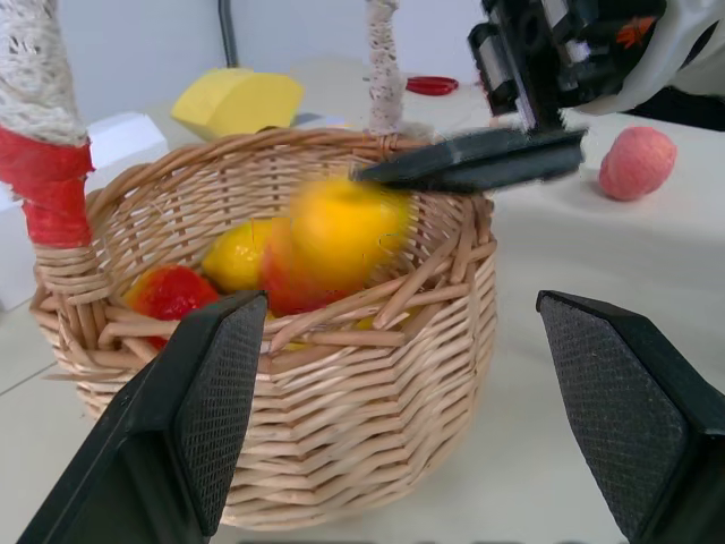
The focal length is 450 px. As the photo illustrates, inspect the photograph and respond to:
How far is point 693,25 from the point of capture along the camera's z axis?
12.9 cm

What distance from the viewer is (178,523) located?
2.52 inches

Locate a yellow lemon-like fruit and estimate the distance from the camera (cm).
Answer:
(241, 255), 27.2 cm

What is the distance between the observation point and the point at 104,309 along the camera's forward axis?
0.136 metres

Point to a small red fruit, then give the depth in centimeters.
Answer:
(170, 292), 22.9 centimeters

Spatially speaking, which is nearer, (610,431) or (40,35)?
(610,431)

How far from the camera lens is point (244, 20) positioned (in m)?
0.936

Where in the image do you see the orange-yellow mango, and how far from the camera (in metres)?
[334,232], 0.169 metres

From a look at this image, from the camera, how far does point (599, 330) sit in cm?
7.9

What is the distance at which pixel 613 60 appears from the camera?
5.45 inches

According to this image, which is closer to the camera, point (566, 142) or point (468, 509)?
point (566, 142)

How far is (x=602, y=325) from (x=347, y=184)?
115mm

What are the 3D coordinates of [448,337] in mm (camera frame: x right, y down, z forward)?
(30, 22, 157)

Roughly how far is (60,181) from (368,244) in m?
0.101

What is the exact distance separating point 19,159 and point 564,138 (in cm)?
15.1

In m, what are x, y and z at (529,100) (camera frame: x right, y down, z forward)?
(0.060, -0.062, 0.158)

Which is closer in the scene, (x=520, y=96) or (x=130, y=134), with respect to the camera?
(x=520, y=96)

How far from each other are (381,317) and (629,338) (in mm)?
74

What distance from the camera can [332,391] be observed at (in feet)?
0.468

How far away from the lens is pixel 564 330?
94 mm
